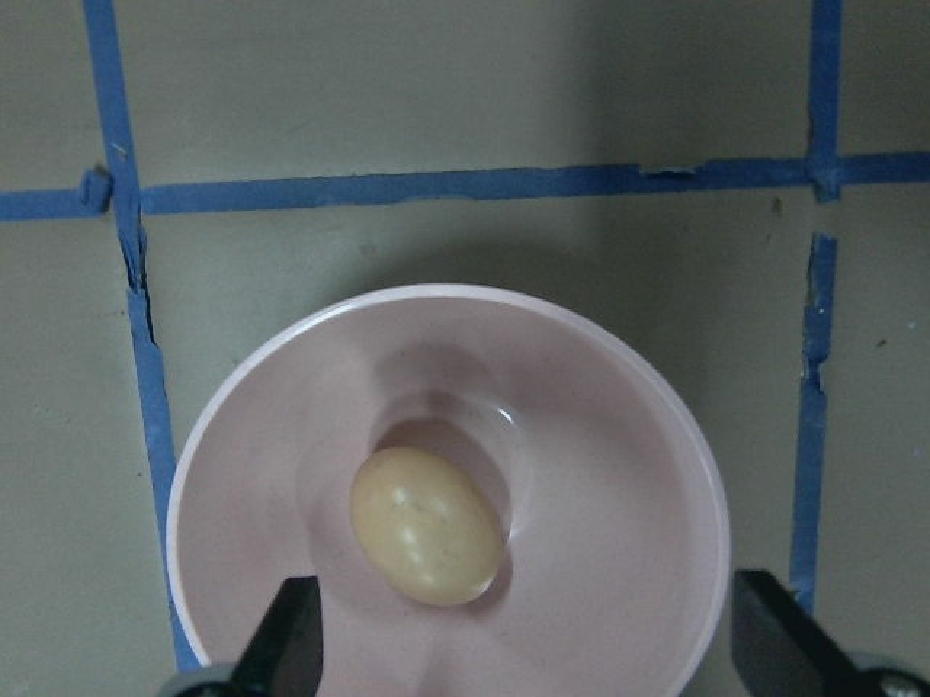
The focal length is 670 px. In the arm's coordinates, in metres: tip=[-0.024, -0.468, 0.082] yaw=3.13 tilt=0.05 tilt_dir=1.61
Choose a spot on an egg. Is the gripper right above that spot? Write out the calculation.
Egg: pixel (425, 523)
Where the gripper would land: (504, 473)
Offset right in the image ≈ -0.027 m
Offset up in the image ≈ -0.005 m
Image right, in the arm's axes = (cos(yaw), sin(yaw)) = (cos(3.13), sin(3.13)) = (-1.000, 0.012)
Image up, in the arm's axes = (-sin(yaw), cos(yaw)) = (-0.012, -1.000)
Move = offset right × image right + offset up × image up = -0.027 × (-1.000, 0.012) + (-0.005) × (-0.012, -1.000) = (0.027, 0.005) m
New position = tip + move = (-0.024, -0.468) + (0.027, 0.005) = (0.003, -0.463) m
Distance to move = √(0.027² + 0.005²) = 0.027 m
Lined up (within 0.02 m)? 0.027 ≥ 0.02, so no
